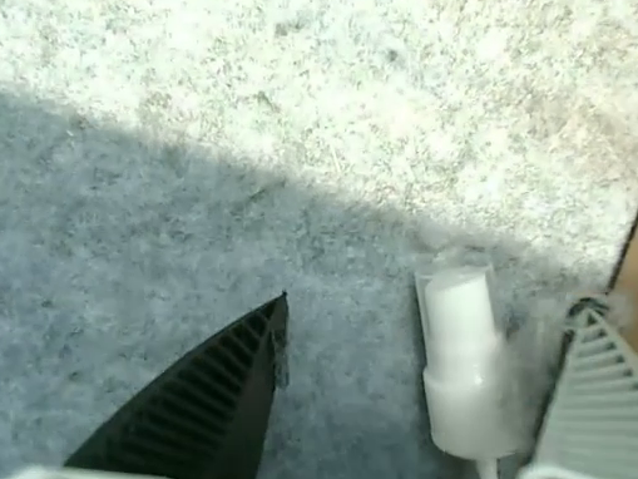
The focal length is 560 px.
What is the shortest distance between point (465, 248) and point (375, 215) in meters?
0.022

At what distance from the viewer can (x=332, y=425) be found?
0.139 metres

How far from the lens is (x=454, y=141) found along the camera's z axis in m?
0.126

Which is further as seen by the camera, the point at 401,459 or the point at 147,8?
the point at 401,459

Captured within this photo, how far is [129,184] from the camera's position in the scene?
125 millimetres

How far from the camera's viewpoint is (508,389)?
0.121 m

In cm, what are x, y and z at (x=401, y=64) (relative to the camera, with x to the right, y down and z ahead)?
(1.8, -3.8, 12.2)

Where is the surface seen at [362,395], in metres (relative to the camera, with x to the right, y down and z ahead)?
(0.011, 0.038, 0.137)

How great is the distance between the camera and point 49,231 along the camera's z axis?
127 mm

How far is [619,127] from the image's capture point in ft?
0.414

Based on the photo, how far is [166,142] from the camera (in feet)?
0.406

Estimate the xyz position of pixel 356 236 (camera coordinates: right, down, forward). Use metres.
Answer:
(0.009, -0.001, 0.129)

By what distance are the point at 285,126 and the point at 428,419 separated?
7.8cm

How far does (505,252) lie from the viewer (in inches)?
5.16

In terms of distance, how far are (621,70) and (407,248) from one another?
0.195ft

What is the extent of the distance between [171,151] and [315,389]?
2.57 inches

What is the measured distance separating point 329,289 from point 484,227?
0.125ft

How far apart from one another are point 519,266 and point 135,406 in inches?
3.46

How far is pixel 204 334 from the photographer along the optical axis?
0.437ft
